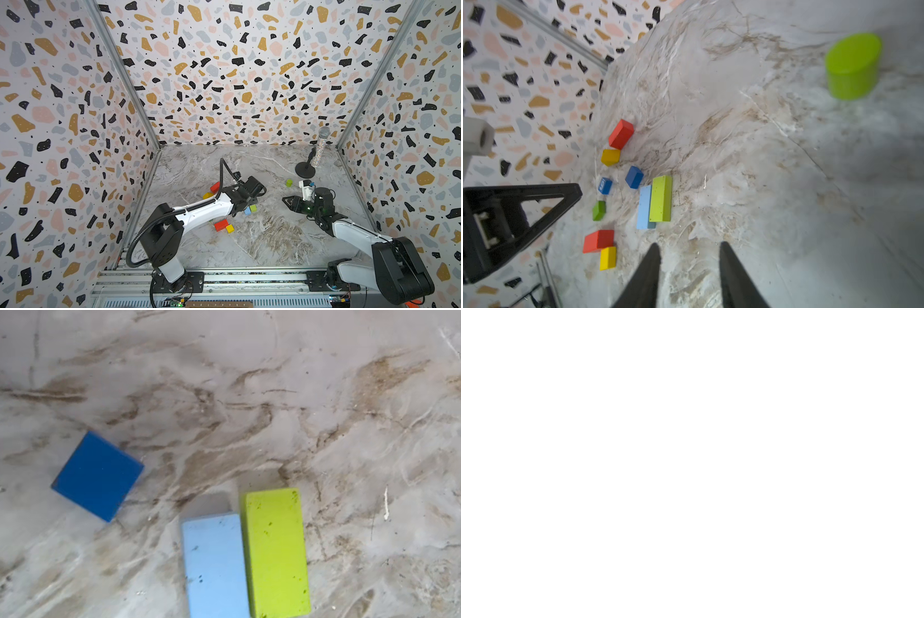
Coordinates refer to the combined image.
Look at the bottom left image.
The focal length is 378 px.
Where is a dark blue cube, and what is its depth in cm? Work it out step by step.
Position in the image: (99, 475)
Endpoints: (69, 458), (126, 495)
Span in pixels = sqrt((126 - 69)^2 + (495 - 458)^2) = 68 px
Actual span: about 3.0 cm
Depth = focal length * actual span / span in pixels = 378 * 3.0 / 68 = 16.7 cm
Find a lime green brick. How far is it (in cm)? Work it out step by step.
Position in the image: (275, 553)
Endpoints: (246, 558), (305, 553)
Span in pixels = sqrt((305 - 246)^2 + (558 - 553)^2) = 59 px
Actual span: about 3.1 cm
Depth = focal length * actual span / span in pixels = 378 * 3.1 / 59 = 19.9 cm
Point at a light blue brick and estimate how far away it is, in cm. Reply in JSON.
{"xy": [217, 585], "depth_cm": 18.3}
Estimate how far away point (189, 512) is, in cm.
19.8
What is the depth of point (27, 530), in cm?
17.7
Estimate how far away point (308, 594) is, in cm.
19.5
